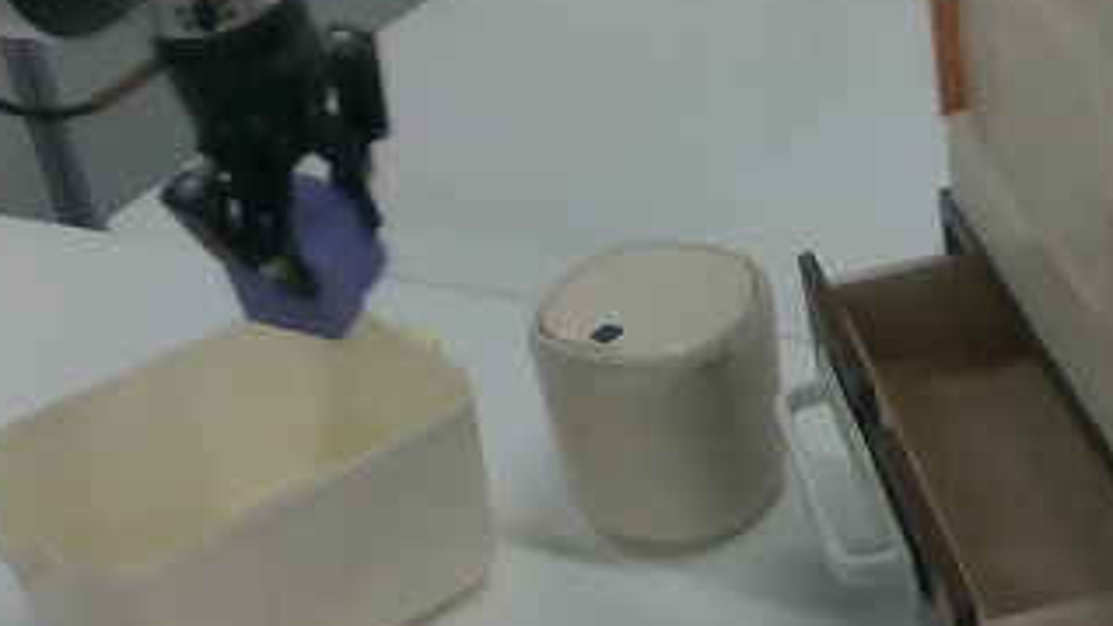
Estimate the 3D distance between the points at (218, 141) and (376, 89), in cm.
10.5
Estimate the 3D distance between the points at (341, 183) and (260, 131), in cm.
8.8
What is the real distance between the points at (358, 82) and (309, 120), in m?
0.04
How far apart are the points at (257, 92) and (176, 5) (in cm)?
6.2
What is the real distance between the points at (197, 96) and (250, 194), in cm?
7.3
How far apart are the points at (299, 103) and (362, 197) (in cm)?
8.1
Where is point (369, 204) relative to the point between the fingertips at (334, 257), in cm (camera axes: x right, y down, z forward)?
1.9, -2.7, -0.5
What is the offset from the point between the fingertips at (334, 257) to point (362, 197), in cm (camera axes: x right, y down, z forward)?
1.6, -3.0, -0.9
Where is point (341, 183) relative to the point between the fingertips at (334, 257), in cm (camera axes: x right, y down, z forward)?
0.5, -3.8, -0.8
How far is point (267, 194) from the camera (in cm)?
105.1
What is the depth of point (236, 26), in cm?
97.2
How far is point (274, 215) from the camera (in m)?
1.05
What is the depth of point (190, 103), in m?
1.00
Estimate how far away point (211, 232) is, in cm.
102.6
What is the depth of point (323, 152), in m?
1.09
